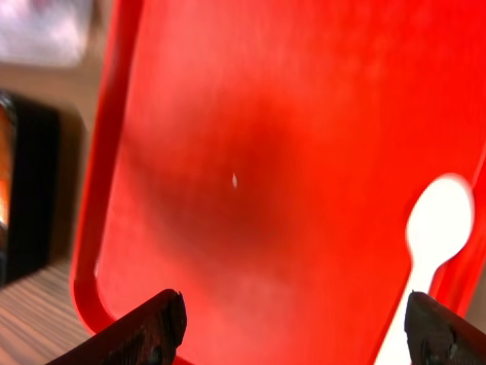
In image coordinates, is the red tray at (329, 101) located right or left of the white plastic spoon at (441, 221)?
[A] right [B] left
B
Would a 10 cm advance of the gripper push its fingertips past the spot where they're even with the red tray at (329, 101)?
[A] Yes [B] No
B
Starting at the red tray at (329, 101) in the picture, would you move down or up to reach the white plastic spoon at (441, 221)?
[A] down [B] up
A
